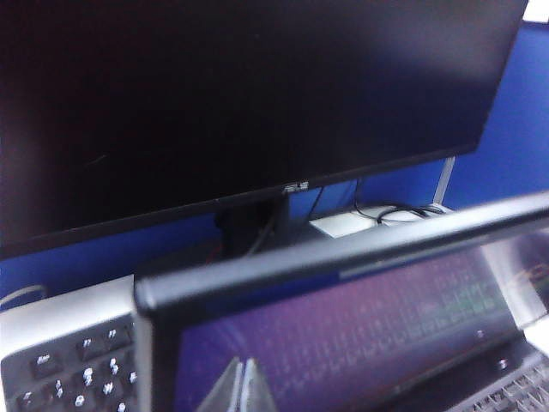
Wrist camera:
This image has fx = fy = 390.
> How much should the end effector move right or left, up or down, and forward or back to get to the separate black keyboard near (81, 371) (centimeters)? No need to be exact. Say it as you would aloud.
Fifteen centimetres left, eighteen centimetres down and fourteen centimetres forward.
